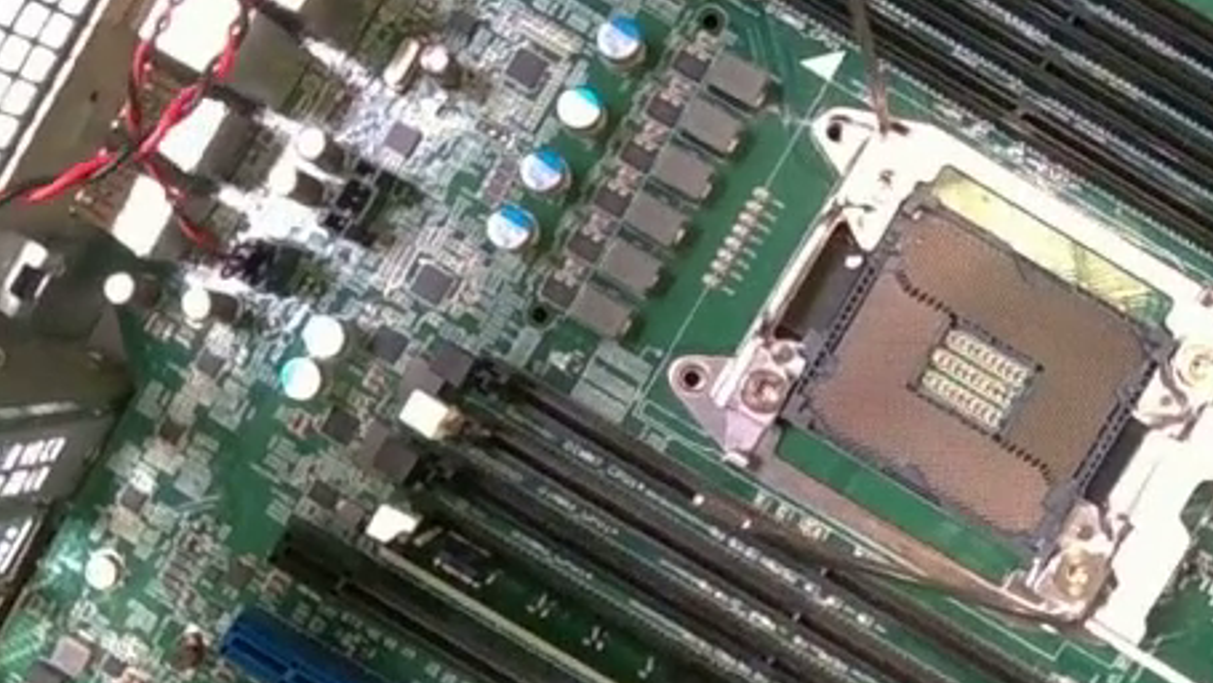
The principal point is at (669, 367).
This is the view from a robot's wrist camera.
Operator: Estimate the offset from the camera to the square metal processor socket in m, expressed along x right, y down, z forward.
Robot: 0.059, 0.002, 0.207
